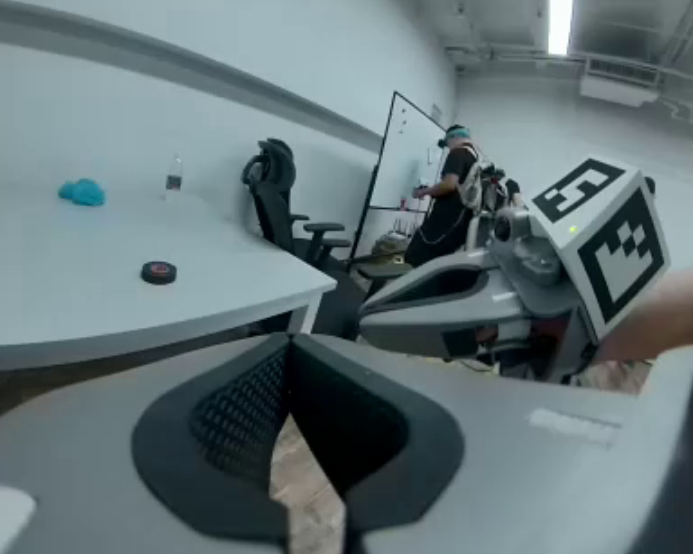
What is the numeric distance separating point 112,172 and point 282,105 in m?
1.14

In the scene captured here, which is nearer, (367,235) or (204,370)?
(204,370)

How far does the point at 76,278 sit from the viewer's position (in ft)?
1.19

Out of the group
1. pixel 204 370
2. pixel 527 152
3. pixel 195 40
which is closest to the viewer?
pixel 204 370

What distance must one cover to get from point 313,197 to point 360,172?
0.65 meters

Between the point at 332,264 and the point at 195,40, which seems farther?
the point at 332,264

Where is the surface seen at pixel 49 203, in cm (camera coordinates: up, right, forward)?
(18.7, -97.1, 55.1)

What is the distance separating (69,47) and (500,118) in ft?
15.54

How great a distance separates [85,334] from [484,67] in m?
5.01

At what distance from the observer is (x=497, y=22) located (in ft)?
7.07

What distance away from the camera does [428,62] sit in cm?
262.3

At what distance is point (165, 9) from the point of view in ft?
2.10

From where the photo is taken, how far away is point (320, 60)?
146.3 cm

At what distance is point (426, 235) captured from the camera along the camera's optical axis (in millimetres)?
2193

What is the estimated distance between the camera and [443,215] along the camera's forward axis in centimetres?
208.3

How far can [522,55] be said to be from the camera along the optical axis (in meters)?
2.57

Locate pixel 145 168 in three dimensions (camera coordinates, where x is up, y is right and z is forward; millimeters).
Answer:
(504, -990, 1035)

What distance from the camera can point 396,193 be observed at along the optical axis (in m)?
2.26

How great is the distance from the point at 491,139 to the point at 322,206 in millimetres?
3075

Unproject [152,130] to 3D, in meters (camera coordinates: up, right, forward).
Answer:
(0.685, -0.935, 0.973)

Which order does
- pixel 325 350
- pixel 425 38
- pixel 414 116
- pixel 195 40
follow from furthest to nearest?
pixel 425 38 → pixel 414 116 → pixel 195 40 → pixel 325 350

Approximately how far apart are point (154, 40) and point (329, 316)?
1.47m

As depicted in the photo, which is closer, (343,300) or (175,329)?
(175,329)
